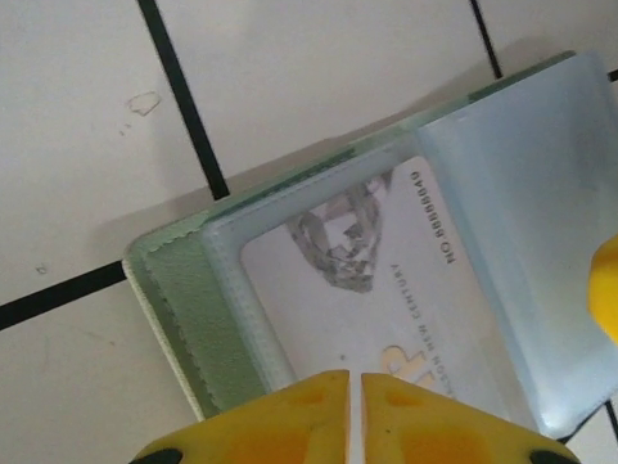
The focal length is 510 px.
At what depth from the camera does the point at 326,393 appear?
0.271ft

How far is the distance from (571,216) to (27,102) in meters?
0.14

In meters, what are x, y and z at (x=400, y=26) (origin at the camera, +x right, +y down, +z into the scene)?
(0.025, -0.057, 0.138)

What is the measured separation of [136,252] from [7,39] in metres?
0.04

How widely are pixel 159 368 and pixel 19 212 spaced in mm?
38

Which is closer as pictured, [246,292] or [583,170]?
[246,292]

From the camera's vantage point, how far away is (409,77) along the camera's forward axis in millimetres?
138

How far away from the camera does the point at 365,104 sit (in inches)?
5.13

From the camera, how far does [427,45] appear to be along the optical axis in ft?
0.47

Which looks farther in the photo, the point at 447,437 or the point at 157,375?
the point at 157,375

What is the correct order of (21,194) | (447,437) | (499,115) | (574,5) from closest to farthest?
(447,437) < (21,194) < (499,115) < (574,5)

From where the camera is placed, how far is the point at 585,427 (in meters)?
0.16

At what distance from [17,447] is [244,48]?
0.294 feet

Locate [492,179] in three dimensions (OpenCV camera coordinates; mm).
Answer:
(50, -14, 135)

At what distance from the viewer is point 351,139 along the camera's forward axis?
127 mm

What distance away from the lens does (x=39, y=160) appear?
0.314 feet

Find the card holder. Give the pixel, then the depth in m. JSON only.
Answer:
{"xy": [184, 288], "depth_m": 0.101}

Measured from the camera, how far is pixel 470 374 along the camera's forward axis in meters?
0.13
